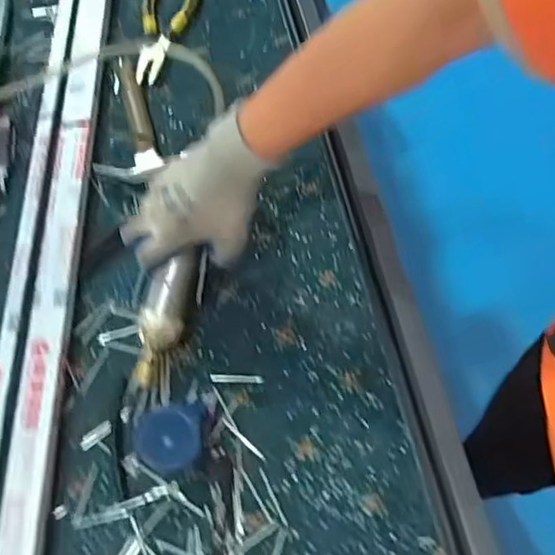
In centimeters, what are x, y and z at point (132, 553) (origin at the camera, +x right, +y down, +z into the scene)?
(-12.9, 24.8, 52.5)

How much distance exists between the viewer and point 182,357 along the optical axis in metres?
0.589

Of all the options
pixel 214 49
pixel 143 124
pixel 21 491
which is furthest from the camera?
pixel 214 49

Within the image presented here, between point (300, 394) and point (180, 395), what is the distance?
11.8cm

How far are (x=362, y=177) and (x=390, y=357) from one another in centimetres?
19.2

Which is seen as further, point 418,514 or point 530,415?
point 530,415

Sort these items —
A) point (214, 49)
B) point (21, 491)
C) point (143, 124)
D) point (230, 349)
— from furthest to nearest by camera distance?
point (214, 49) > point (143, 124) > point (230, 349) > point (21, 491)

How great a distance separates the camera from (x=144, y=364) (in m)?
0.557

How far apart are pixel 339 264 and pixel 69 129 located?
348 millimetres

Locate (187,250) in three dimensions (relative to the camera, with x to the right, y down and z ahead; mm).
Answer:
(-84, -25, 540)

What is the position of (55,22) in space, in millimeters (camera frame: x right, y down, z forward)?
(-293, -339, 769)

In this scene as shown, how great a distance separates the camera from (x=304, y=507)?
53.2cm

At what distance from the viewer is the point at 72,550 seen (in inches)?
20.79

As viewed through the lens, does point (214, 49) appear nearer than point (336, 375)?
No

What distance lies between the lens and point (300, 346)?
593 millimetres

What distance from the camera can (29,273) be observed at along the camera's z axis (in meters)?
0.602

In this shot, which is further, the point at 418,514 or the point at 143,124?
the point at 143,124

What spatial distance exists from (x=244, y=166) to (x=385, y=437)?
11.36 inches

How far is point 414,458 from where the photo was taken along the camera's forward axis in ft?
1.802

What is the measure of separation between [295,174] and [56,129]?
27.8 cm

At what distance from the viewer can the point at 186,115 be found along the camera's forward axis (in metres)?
0.695

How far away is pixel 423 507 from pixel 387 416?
0.284 ft

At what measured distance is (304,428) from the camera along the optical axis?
55.9cm
